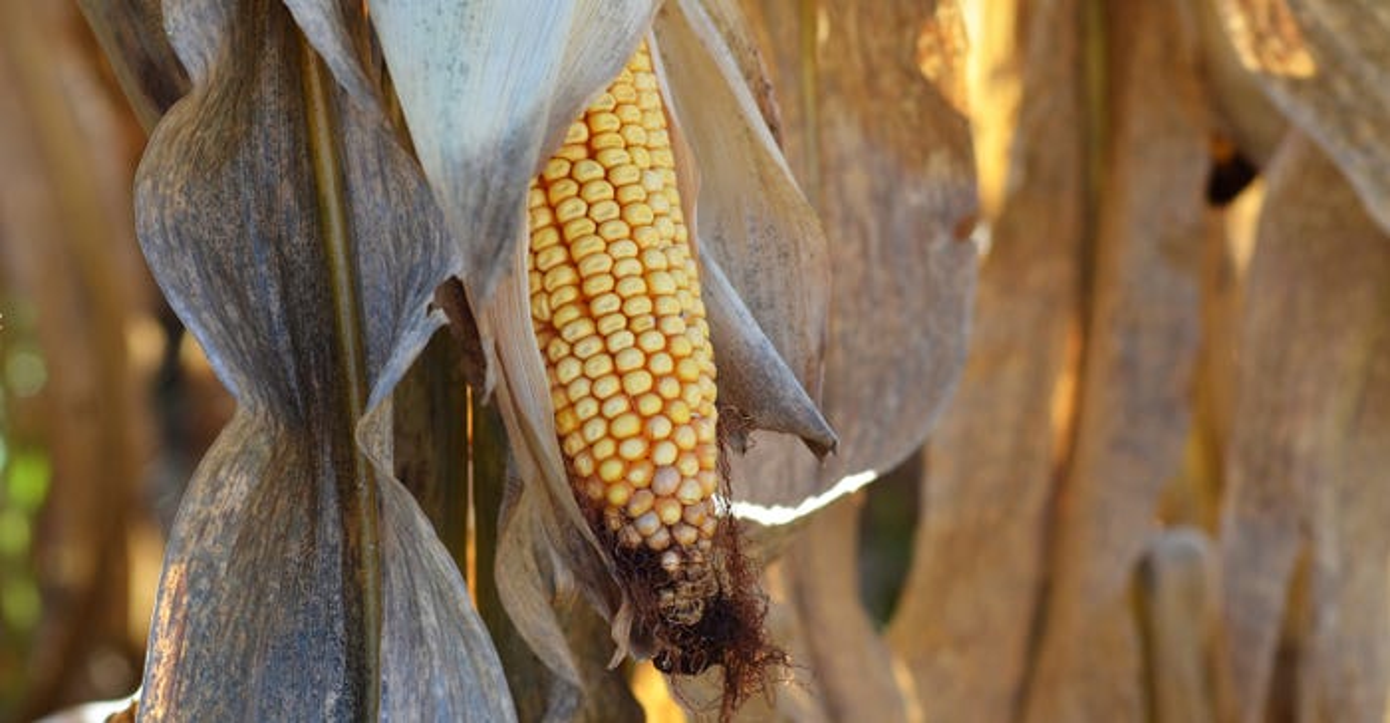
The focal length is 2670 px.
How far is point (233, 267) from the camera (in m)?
0.736
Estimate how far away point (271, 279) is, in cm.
74.4
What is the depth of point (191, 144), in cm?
73.1
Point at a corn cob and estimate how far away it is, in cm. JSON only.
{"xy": [628, 336], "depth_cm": 71.5}
